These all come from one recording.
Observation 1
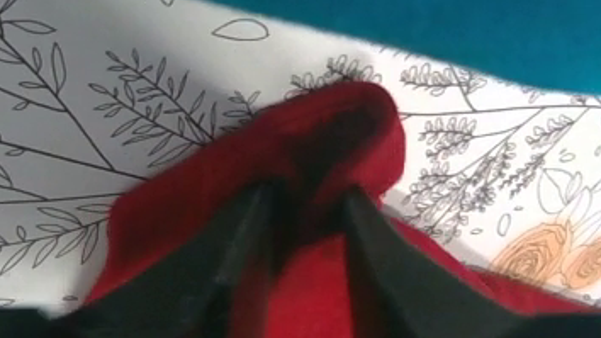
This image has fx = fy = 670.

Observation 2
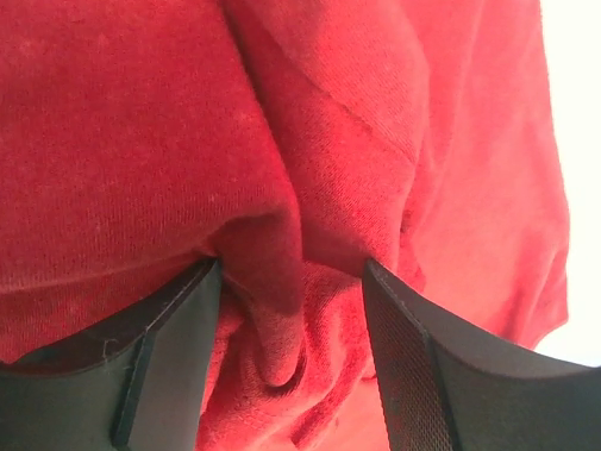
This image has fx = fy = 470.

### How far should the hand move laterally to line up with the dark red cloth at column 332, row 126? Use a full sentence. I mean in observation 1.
Measured sideways from the fingers, the position of the dark red cloth at column 332, row 126 is 0.6 cm to the right.

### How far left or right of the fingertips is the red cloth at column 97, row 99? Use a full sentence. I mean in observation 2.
Relative to the jaws, the side-to-side position of the red cloth at column 97, row 99 is 4.1 cm to the left.

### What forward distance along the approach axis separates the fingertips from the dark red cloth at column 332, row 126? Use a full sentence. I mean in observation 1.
The along-axis distance from the fingertips to the dark red cloth at column 332, row 126 works out to 1.2 cm.

